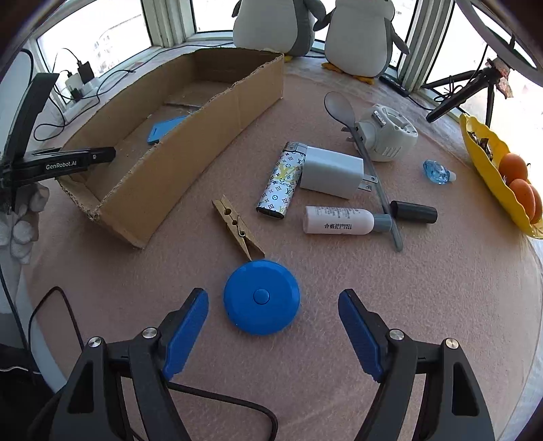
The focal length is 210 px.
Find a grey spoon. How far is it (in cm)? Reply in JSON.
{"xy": [359, 142], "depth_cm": 16.8}
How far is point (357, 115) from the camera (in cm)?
22.6
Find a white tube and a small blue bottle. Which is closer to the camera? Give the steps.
White tube: pixel (342, 221), depth ~ 14.5 cm
Small blue bottle: pixel (435, 171), depth ~ 17.6 cm
Compare the depths: 14.5 < 17.6
Closer to the camera: white tube
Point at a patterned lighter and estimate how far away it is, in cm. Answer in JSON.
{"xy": [279, 180], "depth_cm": 16.8}
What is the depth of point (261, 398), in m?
0.112
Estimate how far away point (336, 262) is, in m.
0.151
